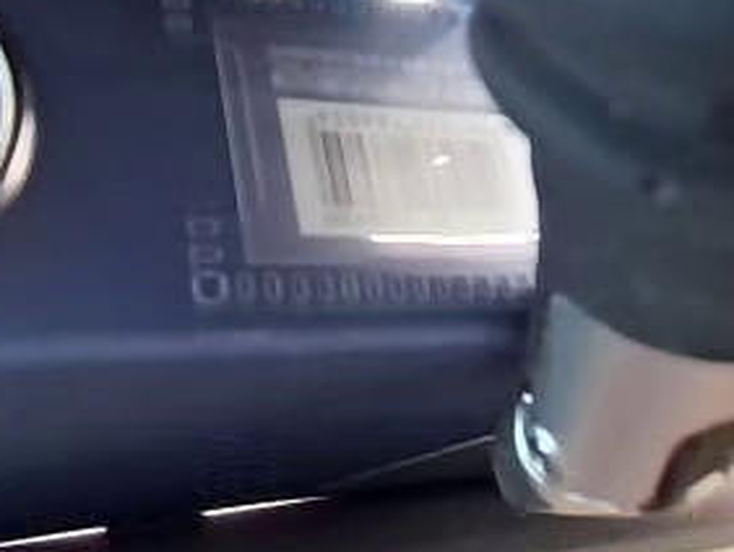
> depth of pixel (355, 220)
Round it. Spell it out.
Nine centimetres
> Where along the depth axis is pixel (396, 329), counting from the camera? Round it. Spell it out.
Nine centimetres
> Depth of pixel (264, 141) from the viewer? Round it. Spell it out.
Nine centimetres
> How long would a straight line from pixel (396, 329) to pixel (363, 11) be? Round it. Spell it out.
Four centimetres
> Pixel (469, 178) — depth? Round it. Spell it out.
Ten centimetres
> Pixel (402, 108) — depth? Round it. Spell it out.
Ten centimetres
